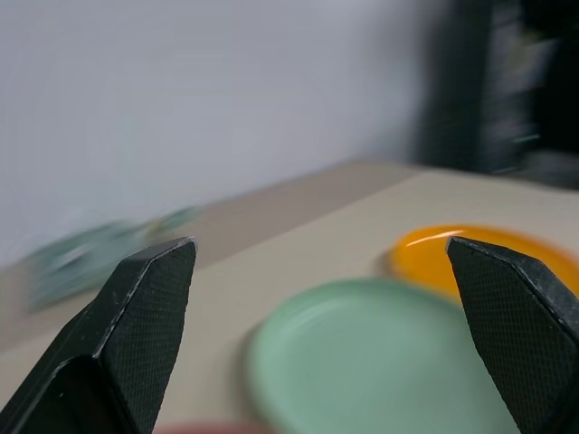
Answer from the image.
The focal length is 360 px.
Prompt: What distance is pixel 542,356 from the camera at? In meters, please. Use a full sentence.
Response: Pixel 542,356 appears at a camera distance of 0.064 m.

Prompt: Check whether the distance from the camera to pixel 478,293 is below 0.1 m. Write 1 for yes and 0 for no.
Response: 1

